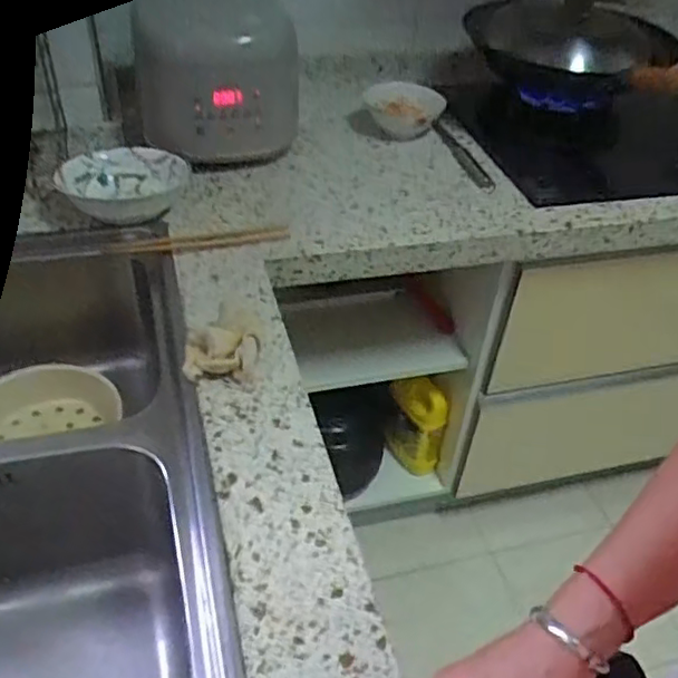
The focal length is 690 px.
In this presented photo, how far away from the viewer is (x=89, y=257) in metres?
0.857

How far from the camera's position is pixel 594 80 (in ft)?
3.302

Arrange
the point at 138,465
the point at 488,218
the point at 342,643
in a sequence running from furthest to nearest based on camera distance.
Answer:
the point at 488,218 > the point at 138,465 > the point at 342,643

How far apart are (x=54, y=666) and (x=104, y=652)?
0.049m

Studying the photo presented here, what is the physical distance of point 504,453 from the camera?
54.19 inches

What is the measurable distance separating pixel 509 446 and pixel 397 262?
59.6 cm

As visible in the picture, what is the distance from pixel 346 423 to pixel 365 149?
52.4cm

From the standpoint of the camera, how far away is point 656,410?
137.8 cm

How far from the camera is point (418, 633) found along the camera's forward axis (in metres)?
1.398

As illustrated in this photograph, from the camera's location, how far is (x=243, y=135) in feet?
3.226

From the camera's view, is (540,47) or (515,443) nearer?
(540,47)

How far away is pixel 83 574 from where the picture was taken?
28.52 inches

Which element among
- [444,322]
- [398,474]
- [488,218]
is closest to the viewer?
[488,218]

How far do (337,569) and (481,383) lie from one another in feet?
2.413

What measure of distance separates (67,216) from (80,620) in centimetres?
49.3

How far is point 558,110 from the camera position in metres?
1.117

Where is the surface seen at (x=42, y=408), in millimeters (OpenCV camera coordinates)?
(-397, 94, 920)

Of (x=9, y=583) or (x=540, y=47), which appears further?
(x=540, y=47)

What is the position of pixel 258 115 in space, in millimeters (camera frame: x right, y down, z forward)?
(-114, -316, 970)

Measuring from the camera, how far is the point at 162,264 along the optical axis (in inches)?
34.03

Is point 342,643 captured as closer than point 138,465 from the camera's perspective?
Yes

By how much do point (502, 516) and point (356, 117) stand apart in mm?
921

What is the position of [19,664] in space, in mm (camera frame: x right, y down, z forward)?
(-323, 329, 693)
